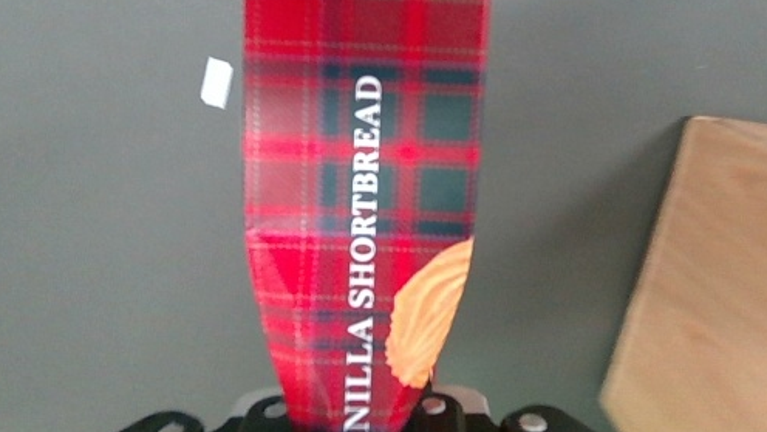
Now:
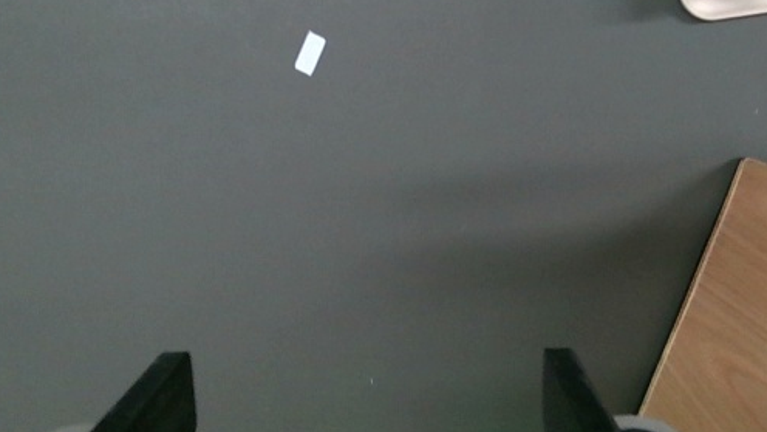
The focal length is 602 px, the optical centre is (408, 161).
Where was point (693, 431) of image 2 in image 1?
[664, 393]
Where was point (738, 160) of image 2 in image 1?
[688, 118]
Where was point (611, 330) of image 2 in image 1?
[577, 302]
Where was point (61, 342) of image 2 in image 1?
[12, 417]
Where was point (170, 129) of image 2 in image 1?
[77, 187]
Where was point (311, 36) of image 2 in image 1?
[212, 62]
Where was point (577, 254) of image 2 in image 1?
[534, 238]
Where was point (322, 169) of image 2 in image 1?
hidden
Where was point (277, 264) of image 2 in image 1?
[226, 301]
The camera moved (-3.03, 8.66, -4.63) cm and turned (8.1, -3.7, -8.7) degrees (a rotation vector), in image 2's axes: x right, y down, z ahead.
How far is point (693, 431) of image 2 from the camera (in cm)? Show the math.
Same point in image 1: (664, 393)
Lens distortion: small
Without the rotation = (664, 393) rotated by (-8.1, 3.7, 8.7) degrees = (683, 550)
Shift in y = 550 - 431 = 119 px
Pixels from centre = 550 - 161 = 389 px
Depth = (focal length * move down - pixels from centre * move ahead) / shift = (602 * 8.66 - 389 * (-4.63)) / 119 = (5213.32 - (-1801.07)) / 119 = 7014.39 / 119 = 58.9 cm
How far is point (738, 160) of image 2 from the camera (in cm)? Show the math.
Same point in image 1: (688, 118)
Lens distortion: small
Without the rotation = (688, 118) rotated by (-8.1, 3.7, 8.7) degrees = (735, 251)
Shift in y = 251 - 160 = 91 px
Pixels from centre = 251 - 161 = 90 px
Depth = (focal length * move down - pixels from centre * move ahead) / shift = (602 * 8.66 - 90 * (-4.63)) / 91 = (5213.32 - (-416.7)) / 91 = 5630.02 / 91 = 61.9 cm
